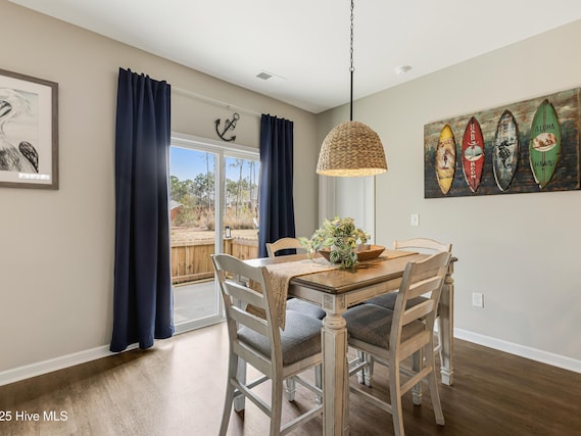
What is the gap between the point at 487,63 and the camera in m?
2.69

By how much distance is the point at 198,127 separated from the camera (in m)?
3.19

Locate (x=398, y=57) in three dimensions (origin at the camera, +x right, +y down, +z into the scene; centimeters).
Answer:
(104, -153, 280)

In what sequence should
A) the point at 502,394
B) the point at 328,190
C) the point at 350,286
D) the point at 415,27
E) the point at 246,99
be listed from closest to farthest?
the point at 350,286, the point at 502,394, the point at 415,27, the point at 246,99, the point at 328,190

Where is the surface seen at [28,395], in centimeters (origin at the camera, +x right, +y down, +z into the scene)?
(-173, 117, 204)

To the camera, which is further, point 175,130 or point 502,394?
point 175,130

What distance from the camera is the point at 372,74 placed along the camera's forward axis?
3132 millimetres

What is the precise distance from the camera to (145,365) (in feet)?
7.93

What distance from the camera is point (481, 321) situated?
8.92ft

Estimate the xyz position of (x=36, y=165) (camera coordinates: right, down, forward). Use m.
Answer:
(-1.88, -0.39, 2.28)

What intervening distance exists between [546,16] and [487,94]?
64 centimetres

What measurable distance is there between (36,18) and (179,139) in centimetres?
128

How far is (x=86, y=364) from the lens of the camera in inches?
96.4

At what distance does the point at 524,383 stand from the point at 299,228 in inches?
111

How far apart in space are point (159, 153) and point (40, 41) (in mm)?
1107

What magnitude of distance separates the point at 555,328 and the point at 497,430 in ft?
4.02

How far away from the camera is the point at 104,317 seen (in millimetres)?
2596

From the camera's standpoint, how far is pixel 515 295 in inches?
99.4

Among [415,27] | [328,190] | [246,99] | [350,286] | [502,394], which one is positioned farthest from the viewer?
[328,190]

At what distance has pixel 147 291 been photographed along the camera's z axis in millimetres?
2662

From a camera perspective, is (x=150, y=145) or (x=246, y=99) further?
(x=246, y=99)

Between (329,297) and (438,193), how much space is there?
2253mm
